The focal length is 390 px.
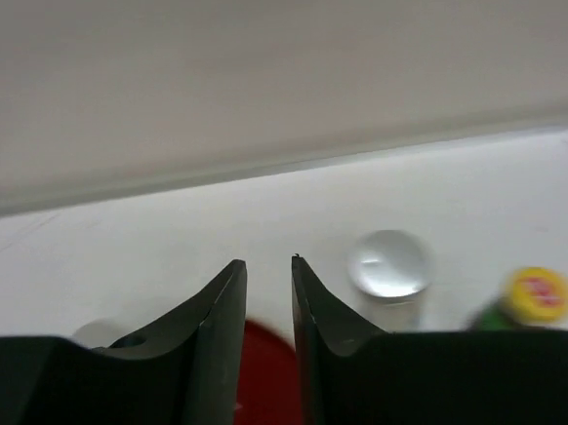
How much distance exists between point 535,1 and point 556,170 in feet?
0.65

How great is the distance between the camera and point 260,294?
0.46m

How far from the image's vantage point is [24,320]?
520 mm

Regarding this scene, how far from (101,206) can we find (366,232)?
421 mm

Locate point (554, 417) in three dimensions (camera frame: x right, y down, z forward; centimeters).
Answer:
(2.1, 1.6, 2.9)

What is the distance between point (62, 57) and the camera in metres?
0.45

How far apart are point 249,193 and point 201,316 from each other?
47.4 cm

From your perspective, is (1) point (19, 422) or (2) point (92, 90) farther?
(2) point (92, 90)

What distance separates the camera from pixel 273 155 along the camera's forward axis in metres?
0.59

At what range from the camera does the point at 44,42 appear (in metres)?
0.43

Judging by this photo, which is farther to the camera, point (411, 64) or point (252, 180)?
point (252, 180)

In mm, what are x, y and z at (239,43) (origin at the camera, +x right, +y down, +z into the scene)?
(-49, -188, 428)

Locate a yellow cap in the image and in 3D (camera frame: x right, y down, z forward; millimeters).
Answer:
[538,294], at (146, 47, 219)

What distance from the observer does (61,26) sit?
41.4 cm

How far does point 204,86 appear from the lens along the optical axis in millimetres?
478

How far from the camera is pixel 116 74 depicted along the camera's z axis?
465mm

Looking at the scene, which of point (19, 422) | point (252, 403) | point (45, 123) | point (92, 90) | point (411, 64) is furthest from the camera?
point (45, 123)

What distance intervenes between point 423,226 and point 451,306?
10.3 centimetres
